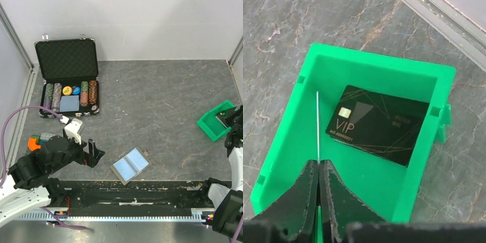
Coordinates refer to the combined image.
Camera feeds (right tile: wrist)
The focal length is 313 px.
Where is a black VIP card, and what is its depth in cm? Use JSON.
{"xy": [377, 124], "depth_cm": 29.0}
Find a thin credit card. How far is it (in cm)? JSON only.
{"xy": [317, 126], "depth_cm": 26.9}
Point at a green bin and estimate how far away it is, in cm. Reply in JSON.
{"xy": [281, 151], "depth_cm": 25.3}
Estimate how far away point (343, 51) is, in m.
0.25
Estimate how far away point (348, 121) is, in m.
0.30
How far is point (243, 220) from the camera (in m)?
0.34
